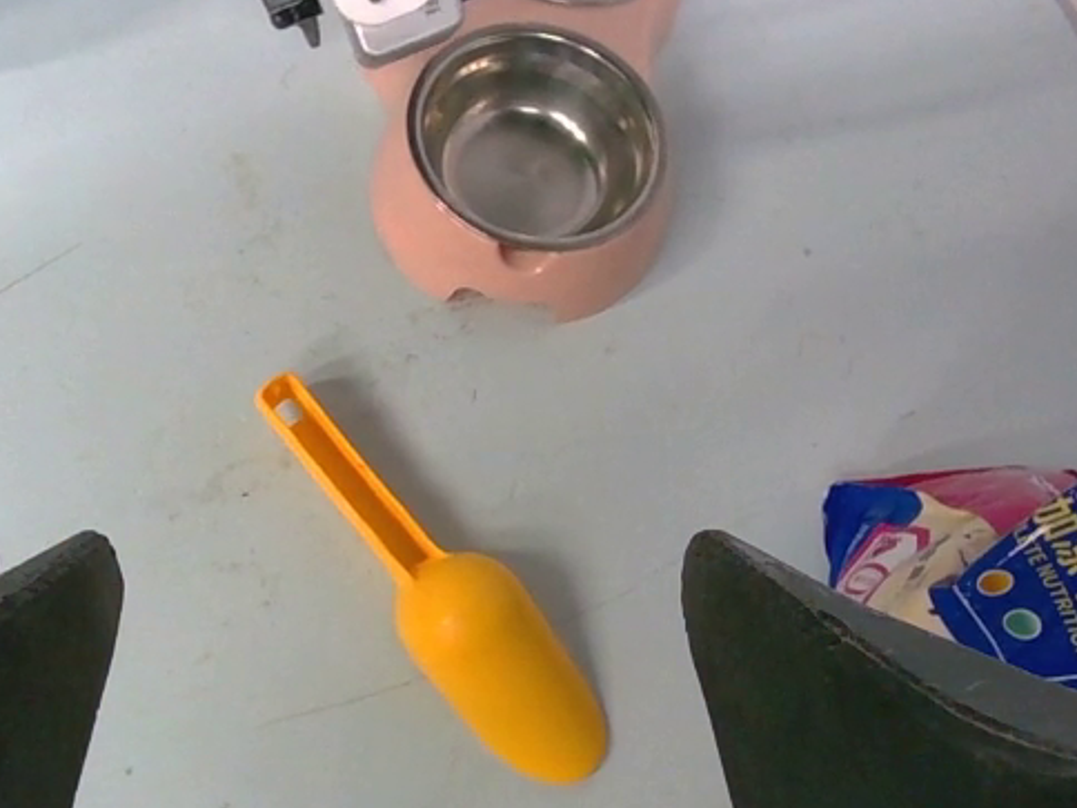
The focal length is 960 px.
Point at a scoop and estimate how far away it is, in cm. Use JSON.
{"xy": [479, 639], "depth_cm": 41.5}
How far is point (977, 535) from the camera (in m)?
0.365
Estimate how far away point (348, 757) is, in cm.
43.0
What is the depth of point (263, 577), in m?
0.450
